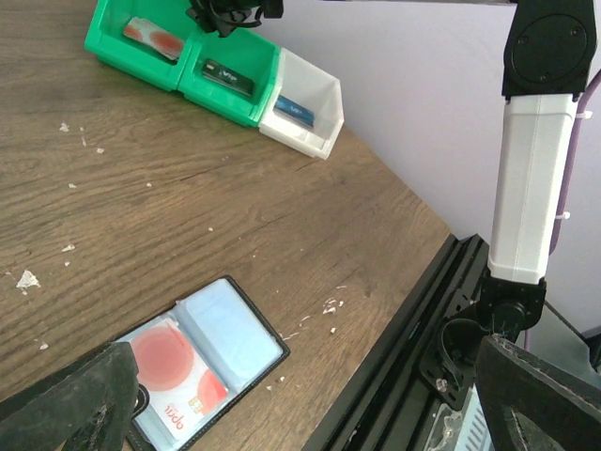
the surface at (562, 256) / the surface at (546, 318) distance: 11.9 centimetres
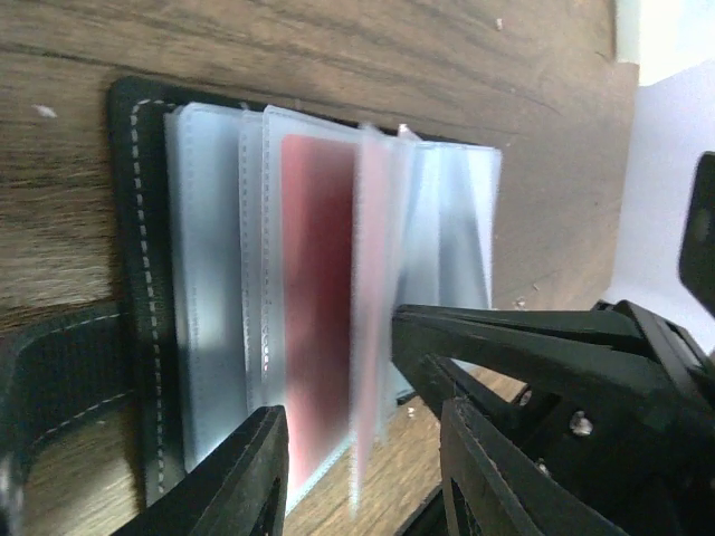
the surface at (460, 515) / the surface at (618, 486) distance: 5.8 centimetres
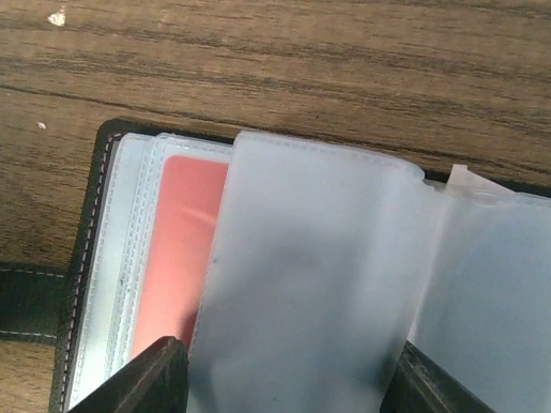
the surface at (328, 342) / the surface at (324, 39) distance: 7.4 centimetres
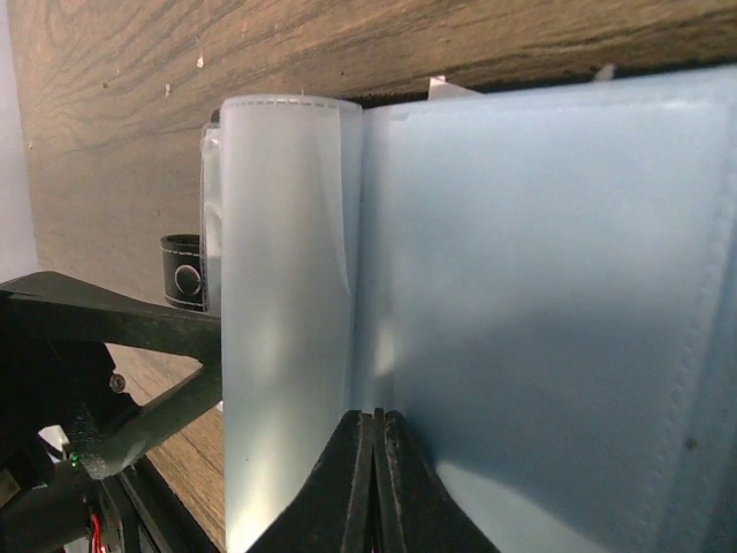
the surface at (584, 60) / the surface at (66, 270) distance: 44.6 centimetres
